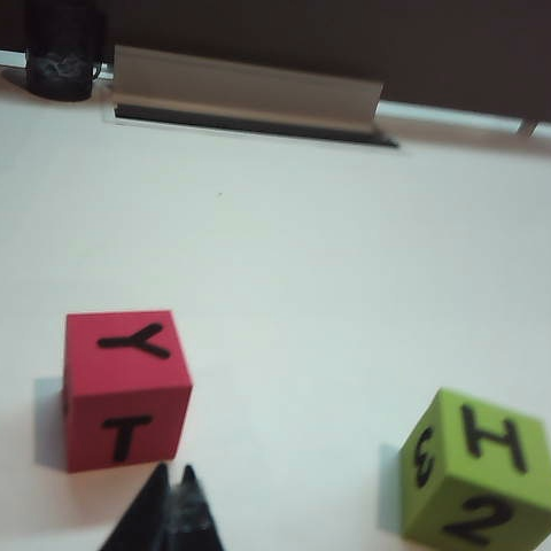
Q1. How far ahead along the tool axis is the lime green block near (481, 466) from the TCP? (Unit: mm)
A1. Around 90 millimetres to go.

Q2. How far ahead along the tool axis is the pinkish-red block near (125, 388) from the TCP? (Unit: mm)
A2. Around 99 millimetres to go.

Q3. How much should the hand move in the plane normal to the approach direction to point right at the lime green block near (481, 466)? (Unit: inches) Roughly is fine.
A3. It's 5 inches right and 4 inches down.

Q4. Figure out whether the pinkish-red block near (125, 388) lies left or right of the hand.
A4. Looks like left.

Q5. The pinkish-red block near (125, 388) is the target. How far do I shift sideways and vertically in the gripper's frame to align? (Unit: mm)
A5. Shift 32 millimetres left and 64 millimetres down.

